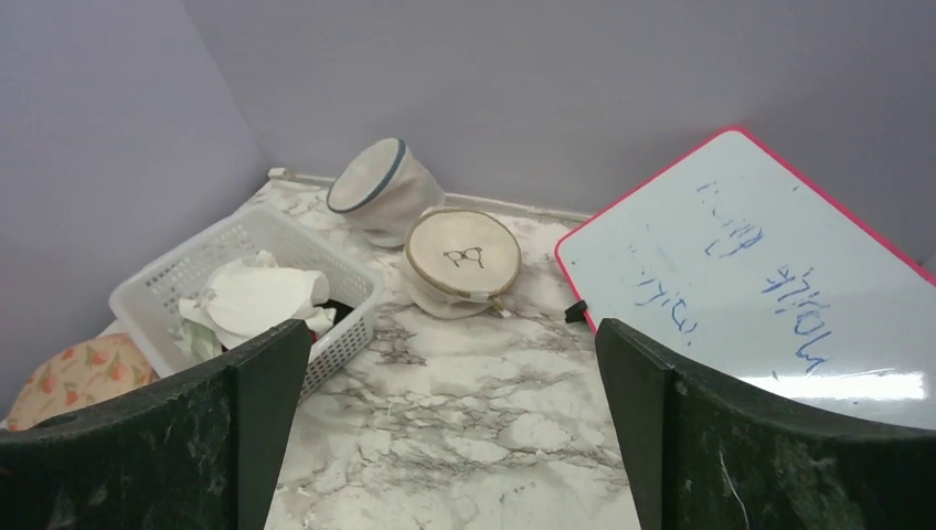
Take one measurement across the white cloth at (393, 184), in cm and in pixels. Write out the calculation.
Actual span ≈ 14.6 cm
Opposite edges: (355, 225), (417, 160)
Span in the image = sqrt((417 - 355)^2 + (225 - 160)^2) = 90 px
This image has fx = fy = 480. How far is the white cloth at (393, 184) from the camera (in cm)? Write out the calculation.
Distance = focal length * actual span / span in the image = 480 * 14.6 / 90 = 77.9 cm
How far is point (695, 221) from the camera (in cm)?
59.7
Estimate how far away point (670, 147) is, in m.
0.694
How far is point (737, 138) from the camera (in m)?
0.618
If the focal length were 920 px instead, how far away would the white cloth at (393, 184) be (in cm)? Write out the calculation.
Distance = focal length * actual span / span in the image = 920 * 14.6 / 90 = 149.2 cm
